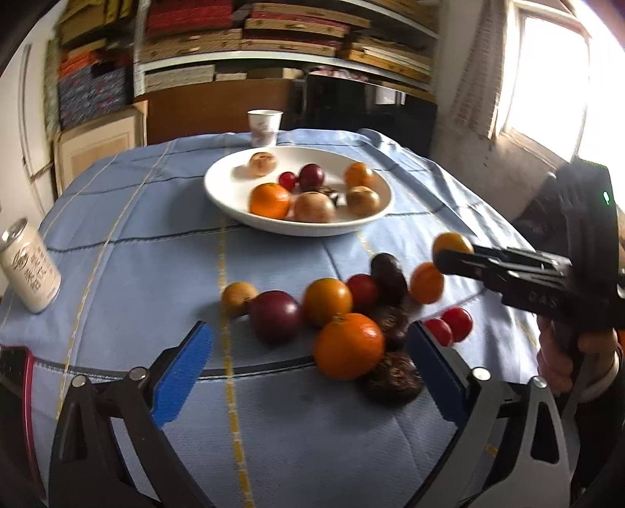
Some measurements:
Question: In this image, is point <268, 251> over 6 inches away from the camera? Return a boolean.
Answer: True

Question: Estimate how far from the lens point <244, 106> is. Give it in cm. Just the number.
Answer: 107.7

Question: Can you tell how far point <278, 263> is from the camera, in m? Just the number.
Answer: 0.232

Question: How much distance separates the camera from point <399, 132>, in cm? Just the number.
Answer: 135.5

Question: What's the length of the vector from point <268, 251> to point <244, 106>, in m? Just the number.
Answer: 1.201

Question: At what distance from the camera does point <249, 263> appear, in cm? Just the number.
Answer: 22.7

